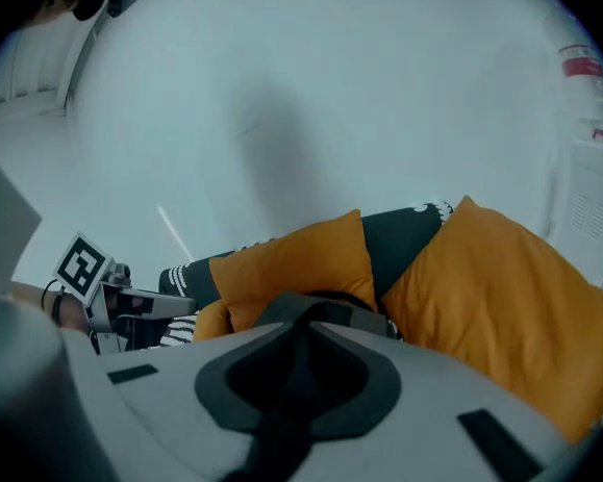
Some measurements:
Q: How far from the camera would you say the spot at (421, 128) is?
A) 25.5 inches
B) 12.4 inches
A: B
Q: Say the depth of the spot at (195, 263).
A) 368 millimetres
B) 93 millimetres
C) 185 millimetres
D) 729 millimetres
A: D
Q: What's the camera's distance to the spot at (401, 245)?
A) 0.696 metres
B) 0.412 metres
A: B
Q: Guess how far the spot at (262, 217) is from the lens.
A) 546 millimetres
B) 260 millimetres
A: A
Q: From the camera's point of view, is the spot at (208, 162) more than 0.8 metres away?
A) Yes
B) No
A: B
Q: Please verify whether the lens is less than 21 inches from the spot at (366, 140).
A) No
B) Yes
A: B
